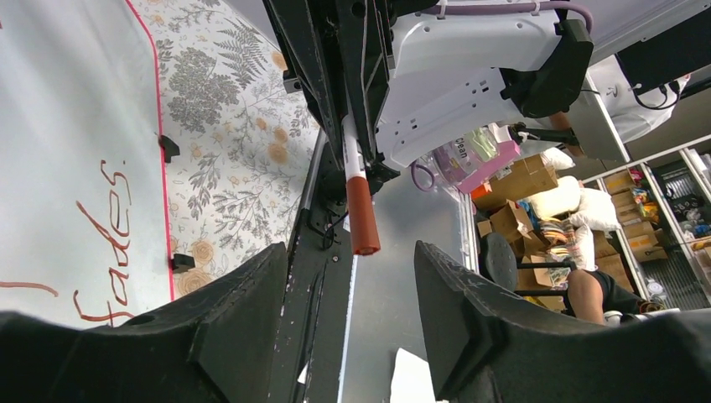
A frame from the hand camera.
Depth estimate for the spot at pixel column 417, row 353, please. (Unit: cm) 66.7
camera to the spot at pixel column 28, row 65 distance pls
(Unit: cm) 23.1
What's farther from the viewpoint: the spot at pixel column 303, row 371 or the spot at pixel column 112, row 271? spot at pixel column 303, row 371
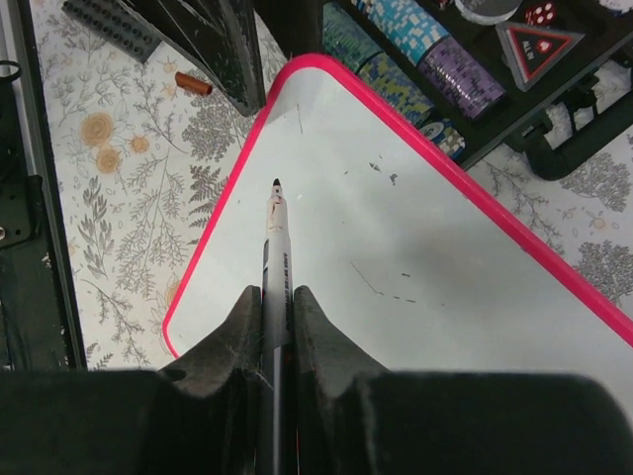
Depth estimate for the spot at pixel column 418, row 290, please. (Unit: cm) 20.9
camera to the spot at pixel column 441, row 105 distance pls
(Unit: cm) 38.2
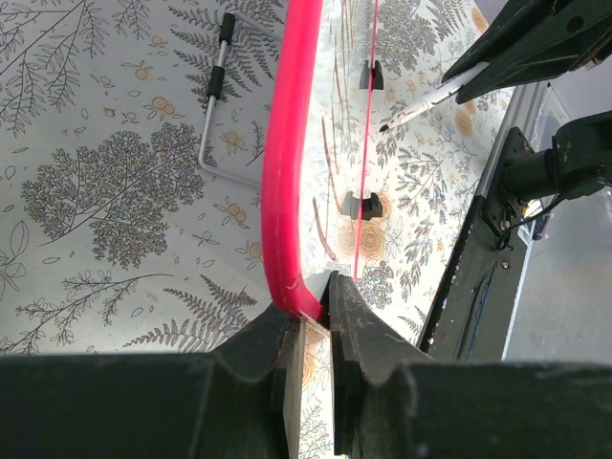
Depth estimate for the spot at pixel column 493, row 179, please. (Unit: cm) 55.5
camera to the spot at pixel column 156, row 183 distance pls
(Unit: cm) 29.8
